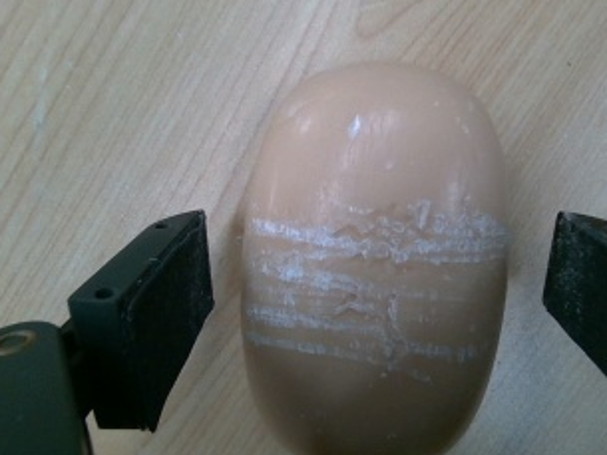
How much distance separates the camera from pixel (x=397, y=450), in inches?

Depth: 3.1 in.

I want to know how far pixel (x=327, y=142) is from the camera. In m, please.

It's 0.078 m away.

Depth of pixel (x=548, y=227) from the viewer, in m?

Maybe 0.108 m.

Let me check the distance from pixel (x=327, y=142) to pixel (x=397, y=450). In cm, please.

Best guess: 5.8 cm.

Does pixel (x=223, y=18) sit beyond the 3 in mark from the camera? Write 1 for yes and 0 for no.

1

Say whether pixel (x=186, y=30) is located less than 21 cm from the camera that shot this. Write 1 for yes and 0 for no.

1

